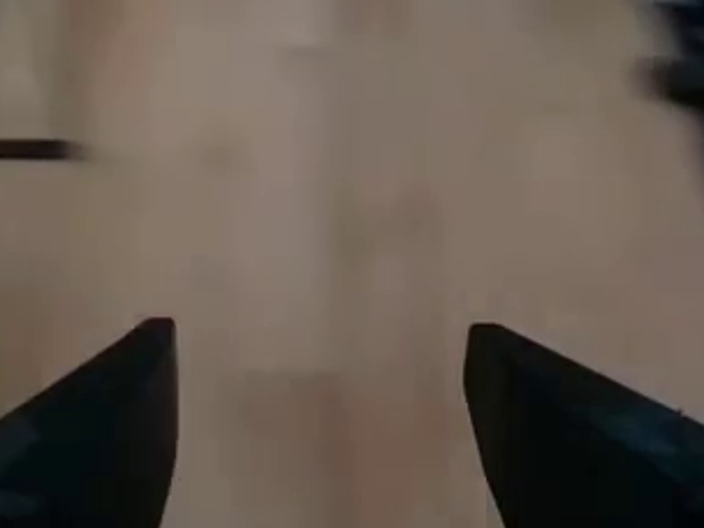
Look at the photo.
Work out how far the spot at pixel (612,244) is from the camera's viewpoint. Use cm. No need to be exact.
37
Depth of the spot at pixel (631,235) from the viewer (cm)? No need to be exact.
37
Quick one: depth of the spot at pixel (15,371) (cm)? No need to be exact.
29
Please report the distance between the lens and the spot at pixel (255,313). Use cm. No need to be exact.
32
